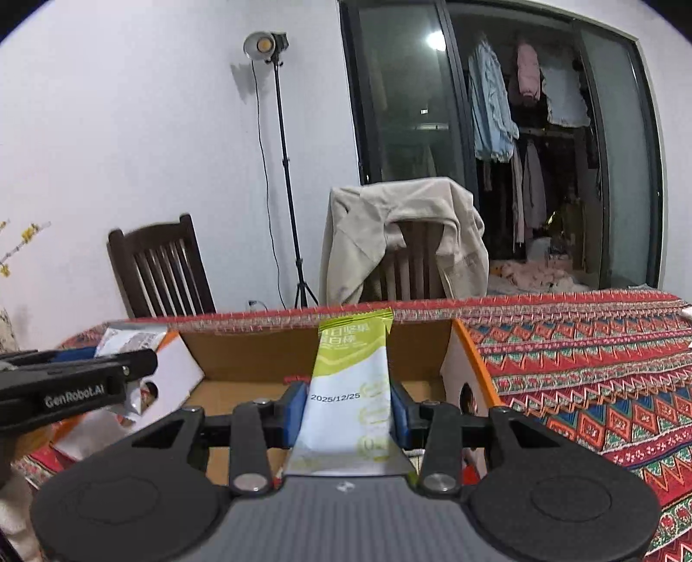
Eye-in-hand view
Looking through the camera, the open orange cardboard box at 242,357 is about 0.36 metres away.
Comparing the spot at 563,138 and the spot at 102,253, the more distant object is the spot at 563,138.
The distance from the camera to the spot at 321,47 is 1.40 metres.
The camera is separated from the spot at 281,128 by 1.52 metres.
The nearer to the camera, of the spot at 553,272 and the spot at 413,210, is the spot at 413,210.
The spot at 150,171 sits 0.85 metres from the camera.
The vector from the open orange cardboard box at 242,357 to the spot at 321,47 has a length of 1.91 metres.
